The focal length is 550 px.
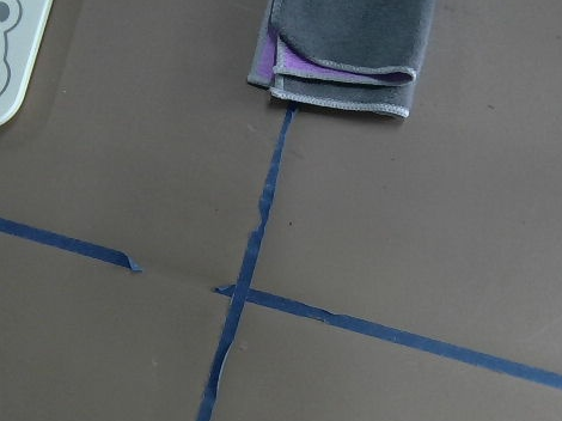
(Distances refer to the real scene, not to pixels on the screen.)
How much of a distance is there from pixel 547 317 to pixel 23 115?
1.342ft

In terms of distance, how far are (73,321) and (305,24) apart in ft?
0.893

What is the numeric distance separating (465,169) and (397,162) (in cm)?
5.0

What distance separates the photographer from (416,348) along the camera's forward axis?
15.50 inches

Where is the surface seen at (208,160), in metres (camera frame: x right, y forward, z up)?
(-0.053, 0.407, 0.037)

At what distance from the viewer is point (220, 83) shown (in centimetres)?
41.0

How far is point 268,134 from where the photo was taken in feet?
1.335

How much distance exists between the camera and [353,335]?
0.396 metres

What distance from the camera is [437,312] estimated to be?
0.395 m

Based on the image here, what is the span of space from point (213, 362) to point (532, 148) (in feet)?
0.912

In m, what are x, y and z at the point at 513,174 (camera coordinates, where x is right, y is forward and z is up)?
(0.169, 0.399, 0.027)

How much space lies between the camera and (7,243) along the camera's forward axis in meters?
0.408

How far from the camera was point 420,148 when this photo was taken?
1.320ft

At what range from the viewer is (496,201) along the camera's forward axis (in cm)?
39.8

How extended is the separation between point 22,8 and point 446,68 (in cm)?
32.3

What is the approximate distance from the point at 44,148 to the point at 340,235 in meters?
0.227

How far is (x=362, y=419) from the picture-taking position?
392 millimetres

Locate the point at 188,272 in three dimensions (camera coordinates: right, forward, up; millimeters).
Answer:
(-67, 402, -45)
